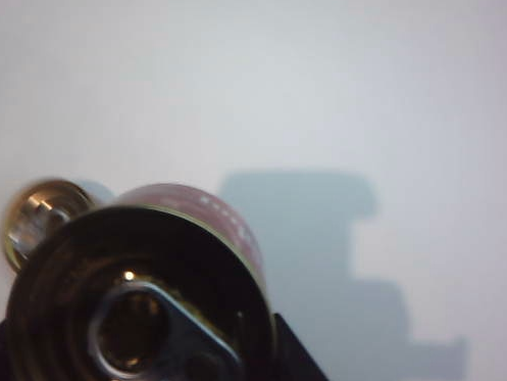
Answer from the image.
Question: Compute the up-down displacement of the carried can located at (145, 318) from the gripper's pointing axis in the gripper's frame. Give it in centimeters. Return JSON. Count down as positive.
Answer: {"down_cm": -1}

